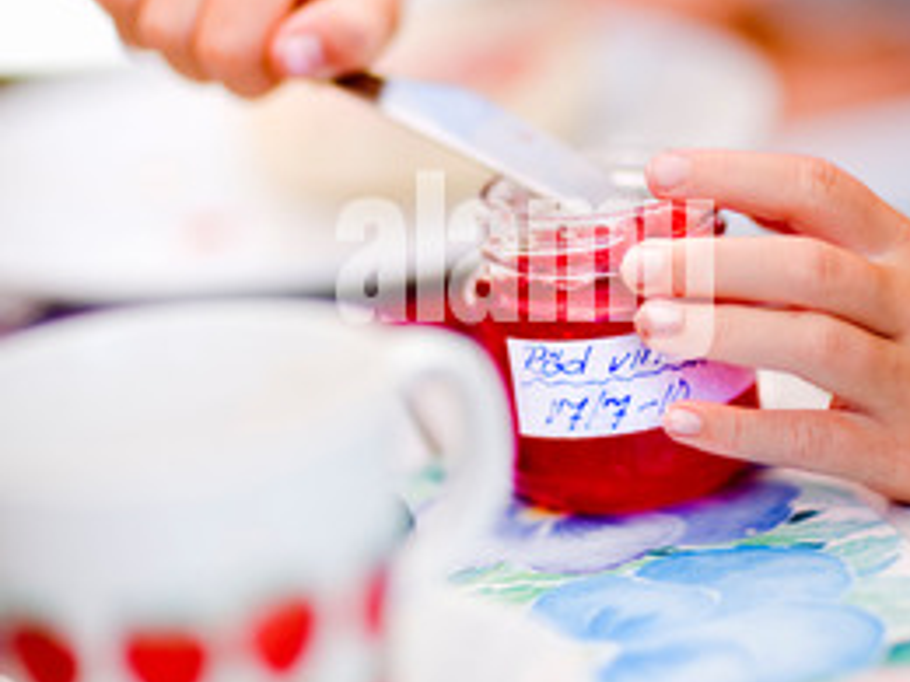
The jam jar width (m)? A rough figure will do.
0.05 m

